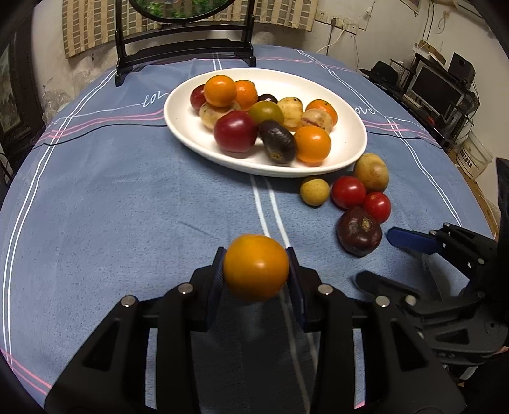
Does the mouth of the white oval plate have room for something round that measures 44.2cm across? No
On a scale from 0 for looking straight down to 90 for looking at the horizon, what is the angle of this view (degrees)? About 33°
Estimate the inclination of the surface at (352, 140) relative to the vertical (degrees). About 40°
